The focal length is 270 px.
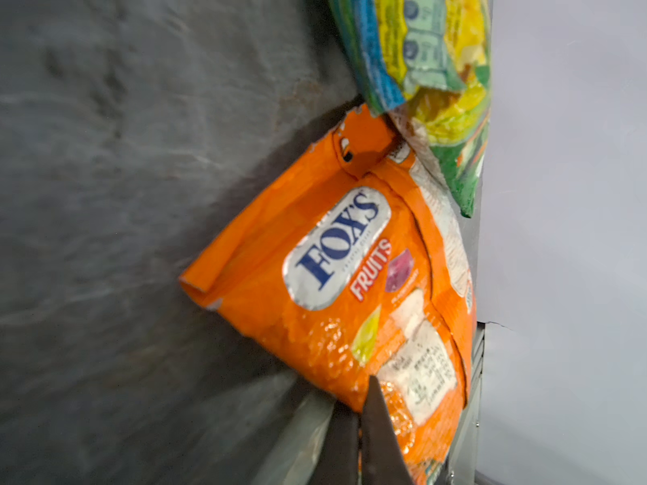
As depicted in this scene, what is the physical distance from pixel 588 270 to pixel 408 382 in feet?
1.284

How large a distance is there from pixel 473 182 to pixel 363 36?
0.082 meters

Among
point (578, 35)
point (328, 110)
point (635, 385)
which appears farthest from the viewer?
point (635, 385)

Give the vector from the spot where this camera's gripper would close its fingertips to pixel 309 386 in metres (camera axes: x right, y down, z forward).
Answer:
(-0.015, 0.001, 0.010)

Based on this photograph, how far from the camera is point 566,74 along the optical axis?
11.92 inches

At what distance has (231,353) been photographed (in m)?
0.078

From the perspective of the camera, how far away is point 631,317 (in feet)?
0.997

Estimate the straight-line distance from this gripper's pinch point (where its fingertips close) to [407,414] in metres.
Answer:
0.021

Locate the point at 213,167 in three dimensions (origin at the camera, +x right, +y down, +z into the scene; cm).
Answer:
(-2.6, -1.7, 7.0)

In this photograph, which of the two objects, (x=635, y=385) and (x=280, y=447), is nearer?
(x=280, y=447)

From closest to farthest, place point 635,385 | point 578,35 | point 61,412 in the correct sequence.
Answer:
point 61,412
point 578,35
point 635,385

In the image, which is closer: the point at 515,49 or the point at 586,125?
the point at 586,125

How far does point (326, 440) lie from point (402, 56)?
0.091m

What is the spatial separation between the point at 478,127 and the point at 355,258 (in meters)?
0.059

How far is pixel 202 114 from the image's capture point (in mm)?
67

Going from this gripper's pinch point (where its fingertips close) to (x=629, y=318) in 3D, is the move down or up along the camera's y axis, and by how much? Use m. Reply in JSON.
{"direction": "down", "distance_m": 0.042}

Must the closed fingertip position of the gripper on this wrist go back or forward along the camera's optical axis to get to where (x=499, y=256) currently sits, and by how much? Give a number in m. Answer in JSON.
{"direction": "forward", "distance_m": 0.295}

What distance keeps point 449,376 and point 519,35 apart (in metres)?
0.427

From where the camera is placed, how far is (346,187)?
95mm

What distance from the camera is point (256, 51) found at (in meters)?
0.075

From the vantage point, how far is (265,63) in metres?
0.078

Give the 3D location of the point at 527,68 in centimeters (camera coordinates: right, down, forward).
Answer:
(26.9, -21.4, 32.7)

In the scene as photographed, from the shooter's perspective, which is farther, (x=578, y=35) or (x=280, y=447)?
(x=578, y=35)

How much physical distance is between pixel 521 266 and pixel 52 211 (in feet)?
1.538

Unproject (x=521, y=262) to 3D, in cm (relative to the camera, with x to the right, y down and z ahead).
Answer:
(29.4, 2.8, 37.1)

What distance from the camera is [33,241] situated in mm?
49

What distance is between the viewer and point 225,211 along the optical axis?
0.073 metres
